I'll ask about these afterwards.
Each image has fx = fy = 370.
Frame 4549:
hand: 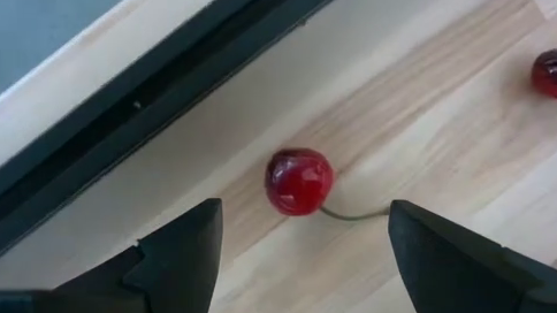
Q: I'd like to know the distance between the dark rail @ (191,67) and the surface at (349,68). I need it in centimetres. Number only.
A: 5.7
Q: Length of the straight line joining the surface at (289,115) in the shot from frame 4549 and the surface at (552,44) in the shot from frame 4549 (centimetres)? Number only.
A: 10.3
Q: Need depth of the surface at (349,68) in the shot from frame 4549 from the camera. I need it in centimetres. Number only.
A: 13.6
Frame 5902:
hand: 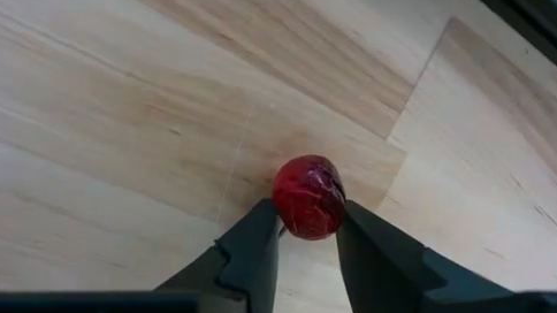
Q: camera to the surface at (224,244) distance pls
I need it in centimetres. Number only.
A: 7.5
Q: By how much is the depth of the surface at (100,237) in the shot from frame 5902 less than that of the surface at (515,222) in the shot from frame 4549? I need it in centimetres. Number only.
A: 4.9
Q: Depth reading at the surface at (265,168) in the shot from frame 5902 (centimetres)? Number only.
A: 10.8
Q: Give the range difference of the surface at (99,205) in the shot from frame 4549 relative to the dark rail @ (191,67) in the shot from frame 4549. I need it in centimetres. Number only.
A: 2.1
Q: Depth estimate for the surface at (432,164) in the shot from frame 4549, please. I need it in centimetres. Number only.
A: 14.2
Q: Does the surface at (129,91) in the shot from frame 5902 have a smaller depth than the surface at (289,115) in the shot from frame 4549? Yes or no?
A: yes
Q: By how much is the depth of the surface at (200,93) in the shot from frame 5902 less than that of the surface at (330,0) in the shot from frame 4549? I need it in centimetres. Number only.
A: 3.5
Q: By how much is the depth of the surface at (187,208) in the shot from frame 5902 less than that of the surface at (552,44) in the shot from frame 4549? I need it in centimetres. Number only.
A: 3.6
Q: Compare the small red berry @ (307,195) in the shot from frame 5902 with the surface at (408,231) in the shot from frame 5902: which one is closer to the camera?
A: small red berry @ (307,195) in the shot from frame 5902
